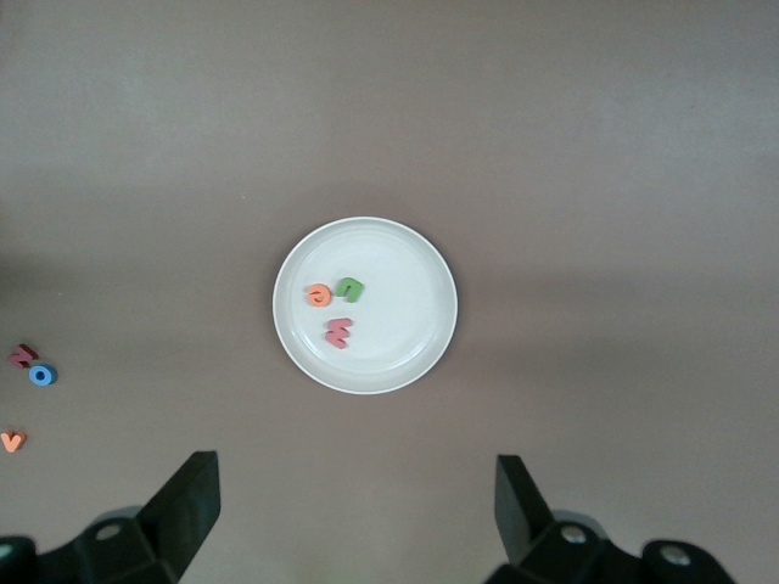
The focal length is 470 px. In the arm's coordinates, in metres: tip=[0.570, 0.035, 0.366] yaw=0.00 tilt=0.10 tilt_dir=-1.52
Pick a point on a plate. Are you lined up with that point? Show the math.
Plate: pixel (396, 331)
Spot straight below the gripper: (377, 278)
Error right in the picture ≈ 0.019 m
Error up in the picture ≈ -0.061 m
Picture right, in the arm's axes = (cos(yaw), sin(yaw)) = (cos(0.00), sin(0.00)) = (1.000, 0.000)
Picture up, in the arm's axes = (-sin(yaw), cos(yaw)) = (0.000, 1.000)
Move = error right · picture right + error up · picture up = 0.019 · (1.000, 0.000) + (-0.061) · (0.000, 1.000) = (0.019, -0.061) m
Goal = tip + move = (0.570, 0.035) + (0.019, -0.061) = (0.589, -0.026) m
Length of the move = √(0.019² + (-0.061)²) = 0.064 m
Lined up (within 0.02 m)? 0.064 ≥ 0.02, so no
